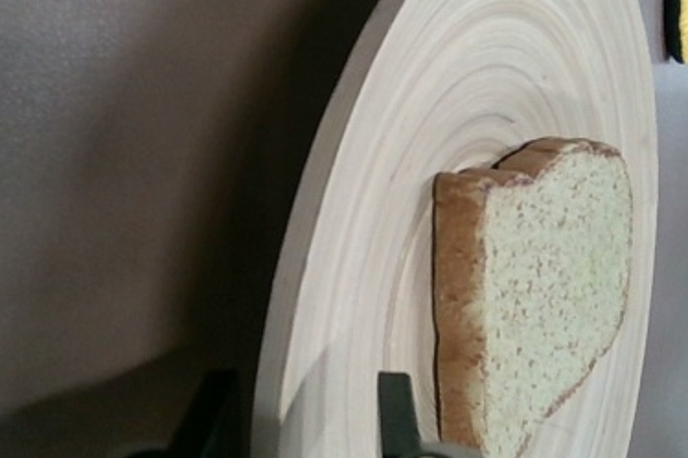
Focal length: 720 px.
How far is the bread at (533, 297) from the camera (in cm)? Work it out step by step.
Actual size ≈ 11.6 cm
Edge pixels: (533, 142), (533, 429)
Size in the image = 429 - 142 = 287 px
Depth = focal length · actual size / size in the image = 720 · 11.6 / 287 = 29.1 cm
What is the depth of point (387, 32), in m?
0.157
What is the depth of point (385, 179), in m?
0.201
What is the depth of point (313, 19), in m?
0.210
